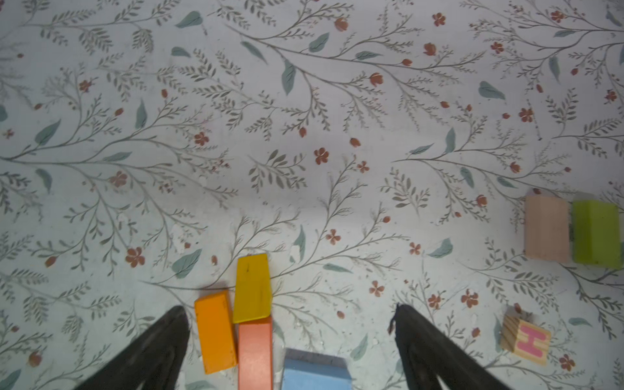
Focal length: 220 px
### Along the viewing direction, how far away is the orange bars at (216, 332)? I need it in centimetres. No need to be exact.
19 centimetres.

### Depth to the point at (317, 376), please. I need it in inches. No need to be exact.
7 inches.

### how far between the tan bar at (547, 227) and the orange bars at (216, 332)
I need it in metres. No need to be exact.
0.33 metres.

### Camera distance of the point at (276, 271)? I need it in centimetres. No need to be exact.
22 centimetres.

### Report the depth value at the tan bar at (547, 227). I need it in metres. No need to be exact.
0.21 metres.

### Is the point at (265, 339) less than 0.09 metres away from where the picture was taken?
No.

